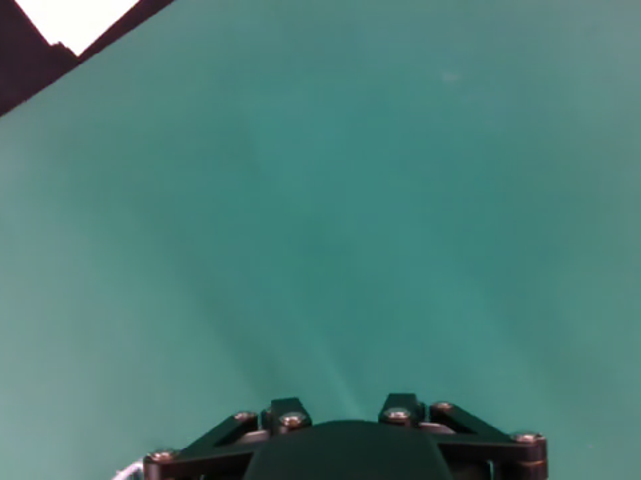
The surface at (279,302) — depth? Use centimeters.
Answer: 40.2 centimeters
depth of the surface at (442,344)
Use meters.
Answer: 0.395 meters
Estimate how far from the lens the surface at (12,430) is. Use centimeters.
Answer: 40.8 centimeters
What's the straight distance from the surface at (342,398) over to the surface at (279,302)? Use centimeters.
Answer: 7.6 centimeters
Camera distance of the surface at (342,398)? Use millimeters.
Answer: 397 millimeters
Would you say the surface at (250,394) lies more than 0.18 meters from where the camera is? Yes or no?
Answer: Yes
